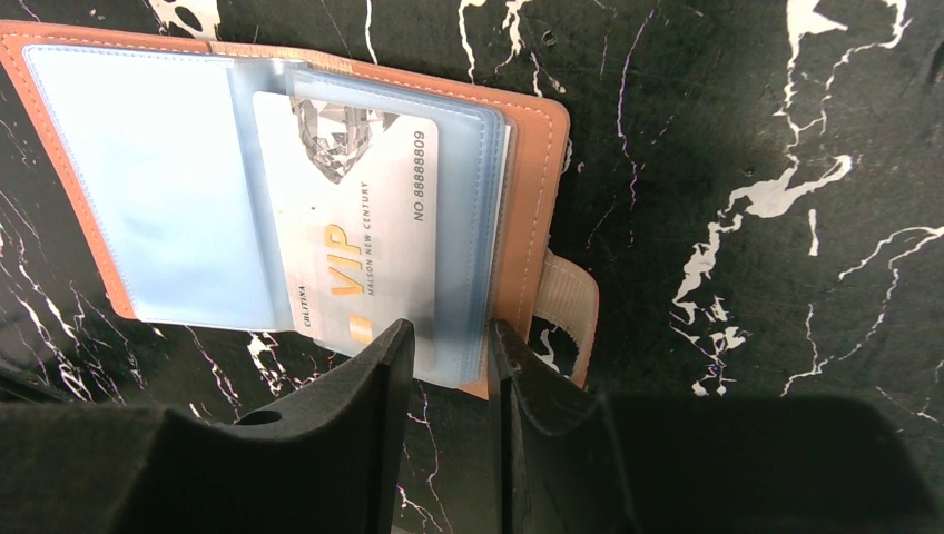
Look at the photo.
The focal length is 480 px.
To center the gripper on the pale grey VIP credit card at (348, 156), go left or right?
left
